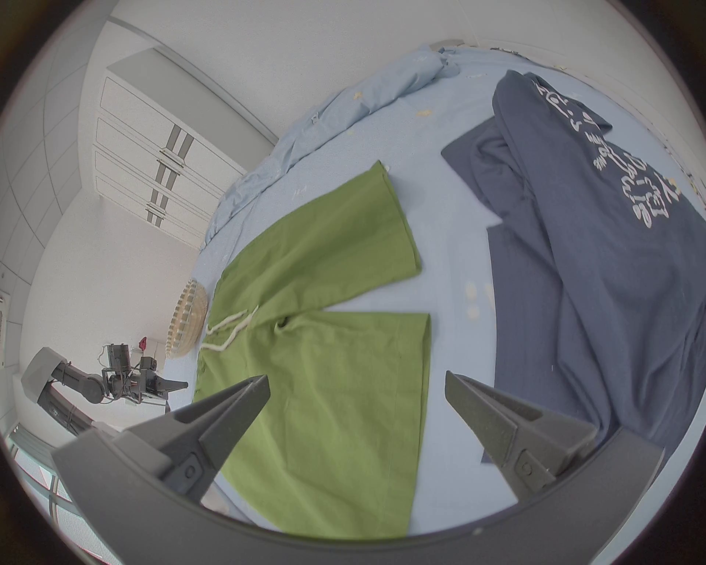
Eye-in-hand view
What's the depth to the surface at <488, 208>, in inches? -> Approximately 6.2 inches.
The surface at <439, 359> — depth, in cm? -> Roughly 13.8 centimetres.
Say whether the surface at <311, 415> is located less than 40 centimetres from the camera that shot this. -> Yes
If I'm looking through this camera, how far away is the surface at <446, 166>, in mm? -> It's about 209 millimetres away.
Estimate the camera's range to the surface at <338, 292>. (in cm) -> That's 21.7 centimetres.
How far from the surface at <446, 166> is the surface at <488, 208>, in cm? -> That's roughly 9.5 centimetres.
